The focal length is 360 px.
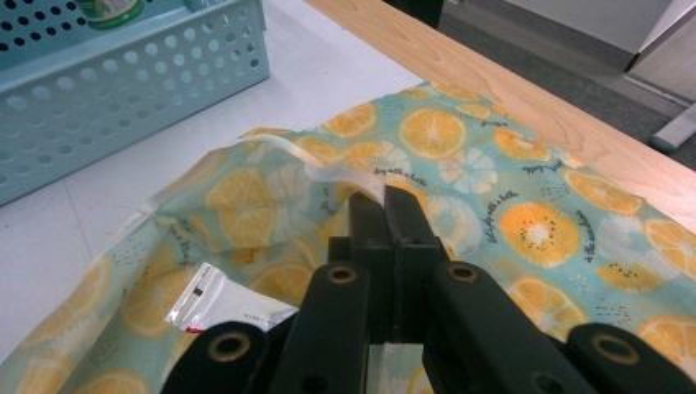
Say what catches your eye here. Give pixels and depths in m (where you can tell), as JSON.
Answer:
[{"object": "green label", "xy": [107, 9]}, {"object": "clear packet", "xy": [219, 307]}, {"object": "orange-print bag", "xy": [508, 214], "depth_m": 0.242}]

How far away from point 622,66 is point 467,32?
587mm

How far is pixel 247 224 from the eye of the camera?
20.3cm

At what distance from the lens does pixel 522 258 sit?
224mm

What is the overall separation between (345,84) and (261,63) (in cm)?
7.9

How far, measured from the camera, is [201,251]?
0.737 ft

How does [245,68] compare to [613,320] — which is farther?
[245,68]

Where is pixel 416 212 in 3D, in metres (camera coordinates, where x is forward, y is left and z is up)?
(0.102, -0.020, -0.005)

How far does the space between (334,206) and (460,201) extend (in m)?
0.123

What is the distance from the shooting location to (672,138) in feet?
3.455

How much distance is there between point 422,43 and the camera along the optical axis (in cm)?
40.3

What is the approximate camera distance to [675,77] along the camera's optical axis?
1.270m

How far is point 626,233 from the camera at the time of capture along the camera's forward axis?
8.73 inches

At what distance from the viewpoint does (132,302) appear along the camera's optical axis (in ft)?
0.711

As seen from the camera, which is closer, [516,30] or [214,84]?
[214,84]

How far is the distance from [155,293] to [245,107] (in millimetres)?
174

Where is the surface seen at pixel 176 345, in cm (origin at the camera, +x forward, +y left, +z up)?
(20.2, 9.7, -8.5)

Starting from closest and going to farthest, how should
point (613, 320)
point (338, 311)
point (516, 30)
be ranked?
point (338, 311), point (613, 320), point (516, 30)
